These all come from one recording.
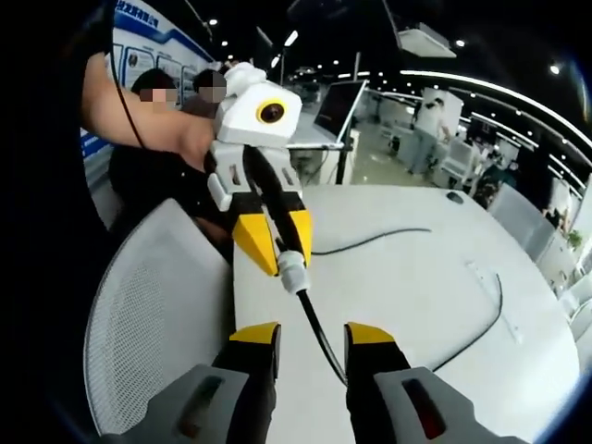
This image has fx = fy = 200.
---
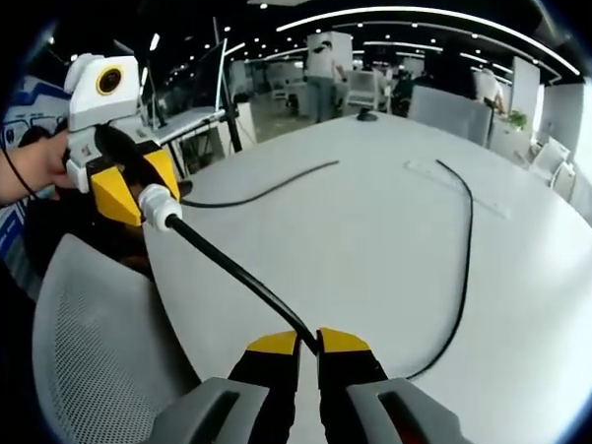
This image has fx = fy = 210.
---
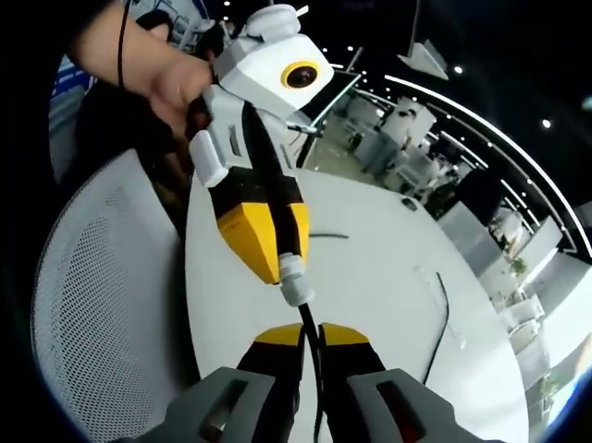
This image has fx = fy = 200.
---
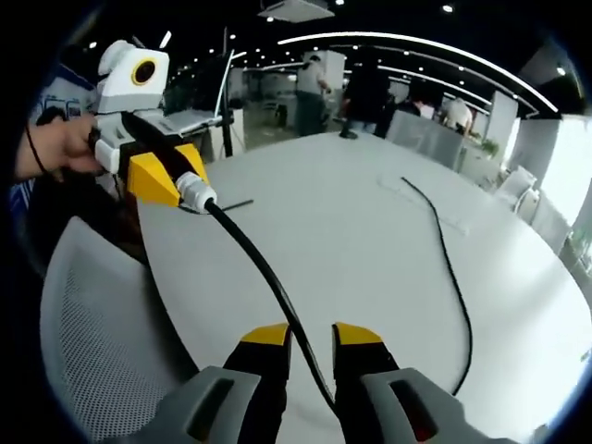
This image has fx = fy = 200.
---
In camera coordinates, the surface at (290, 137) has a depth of 328 cm.
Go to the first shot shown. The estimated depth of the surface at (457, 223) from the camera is 58 cm.
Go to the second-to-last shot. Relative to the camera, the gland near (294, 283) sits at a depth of 11 cm.
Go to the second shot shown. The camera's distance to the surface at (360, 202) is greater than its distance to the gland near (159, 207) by 28 cm.
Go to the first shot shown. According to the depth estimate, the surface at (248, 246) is 13 cm from the camera.
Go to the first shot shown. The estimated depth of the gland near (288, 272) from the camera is 12 cm.
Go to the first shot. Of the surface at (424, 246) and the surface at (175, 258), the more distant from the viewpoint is the surface at (424, 246).
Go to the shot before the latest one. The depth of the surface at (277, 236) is 13 cm.
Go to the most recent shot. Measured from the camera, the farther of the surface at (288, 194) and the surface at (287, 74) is the surface at (287, 74).
